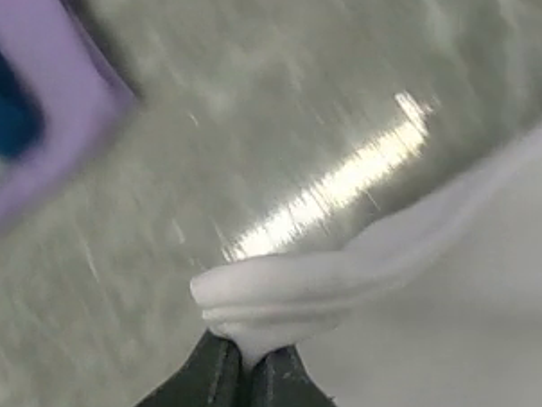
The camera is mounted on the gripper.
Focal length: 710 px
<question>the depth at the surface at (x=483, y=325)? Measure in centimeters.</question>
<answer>20.1</answer>
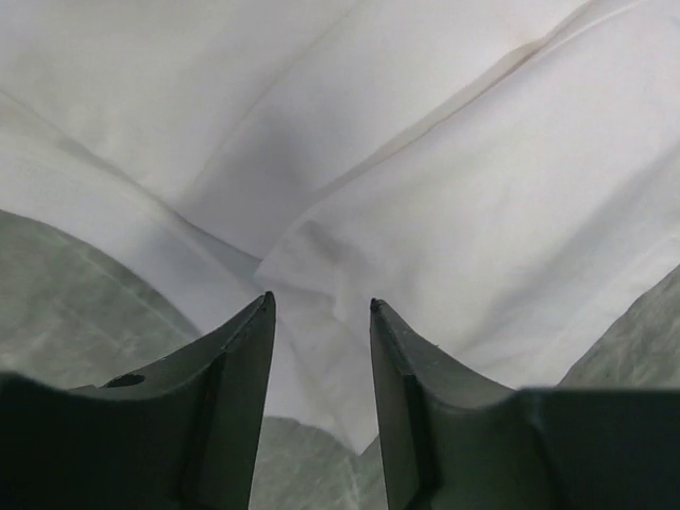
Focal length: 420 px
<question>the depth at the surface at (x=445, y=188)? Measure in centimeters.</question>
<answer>19.9</answer>
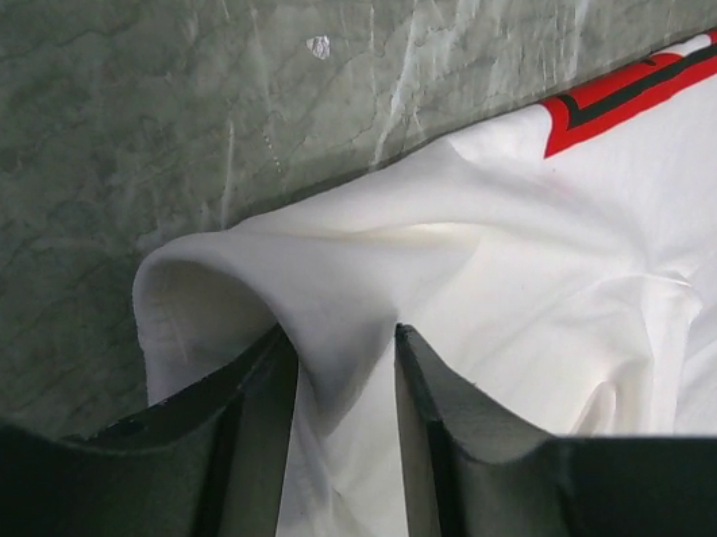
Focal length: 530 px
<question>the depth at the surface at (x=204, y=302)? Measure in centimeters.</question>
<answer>13.7</answer>
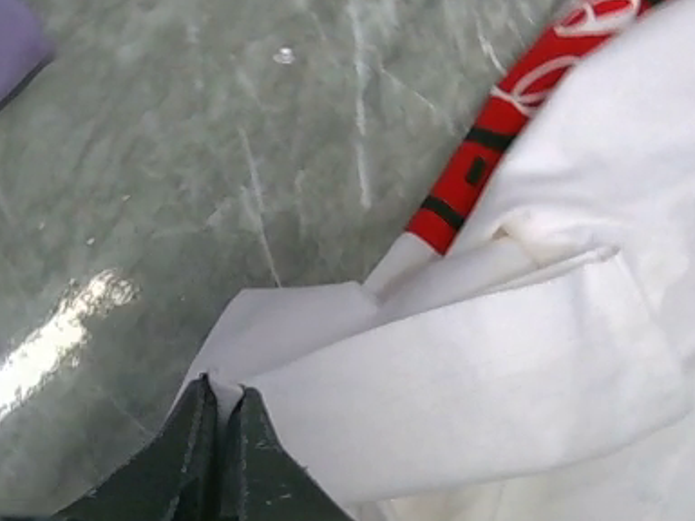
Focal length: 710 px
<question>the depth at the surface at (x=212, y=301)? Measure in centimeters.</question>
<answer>26.4</answer>
